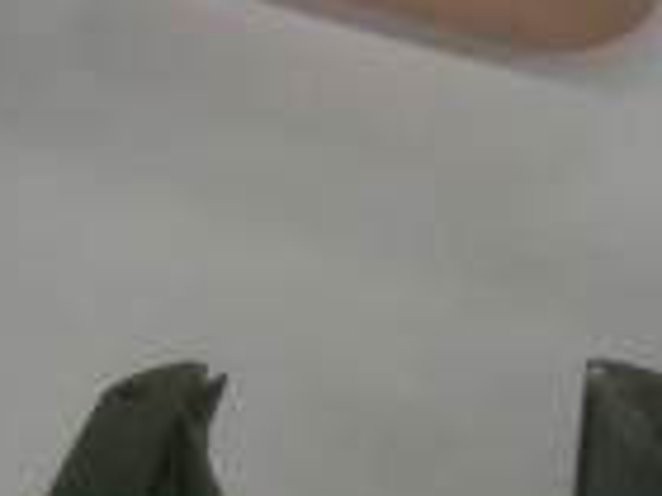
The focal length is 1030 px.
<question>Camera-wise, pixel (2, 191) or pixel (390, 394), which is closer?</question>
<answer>pixel (390, 394)</answer>
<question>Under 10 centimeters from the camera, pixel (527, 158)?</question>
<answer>no</answer>
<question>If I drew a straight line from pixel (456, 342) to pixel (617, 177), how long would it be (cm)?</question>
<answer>roughly 4.8 centimeters</answer>
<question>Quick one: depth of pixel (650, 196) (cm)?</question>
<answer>roughly 19.8 centimeters</answer>
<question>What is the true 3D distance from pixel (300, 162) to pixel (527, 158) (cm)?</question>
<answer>roughly 4.5 centimeters</answer>
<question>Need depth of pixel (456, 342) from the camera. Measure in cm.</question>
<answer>roughly 18.2 centimeters</answer>
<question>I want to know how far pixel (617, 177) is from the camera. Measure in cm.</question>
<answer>roughly 20.1 centimeters</answer>
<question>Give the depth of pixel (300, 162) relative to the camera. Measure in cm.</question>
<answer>roughly 21.1 centimeters</answer>
